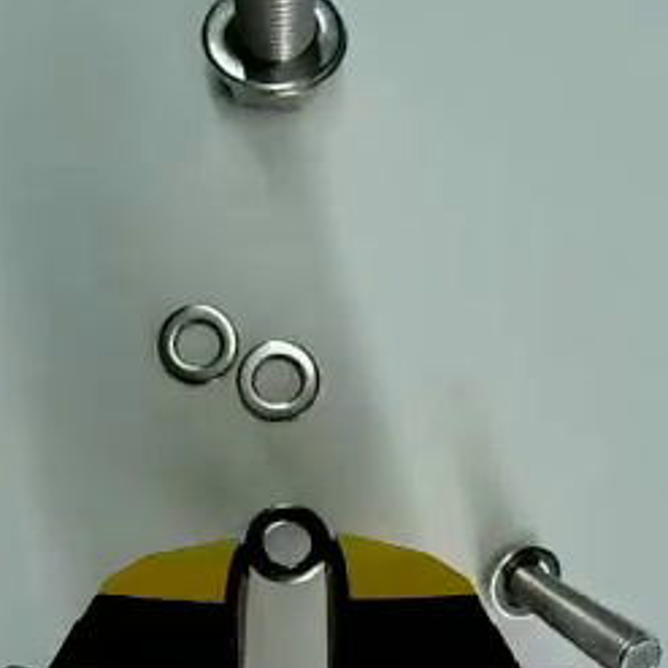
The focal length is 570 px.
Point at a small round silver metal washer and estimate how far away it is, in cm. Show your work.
Pixel: (271, 412)
Edge pixels: (239, 381), (317, 381)
Size in pixels = 317 - 239 = 78 px
Actual size ≈ 1.9 cm
Depth = focal length · actual size / size in pixels = 570 · 1.9 / 78 = 13.9 cm
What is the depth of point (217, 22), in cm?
13.7
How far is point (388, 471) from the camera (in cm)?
12.9
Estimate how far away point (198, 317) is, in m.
0.137
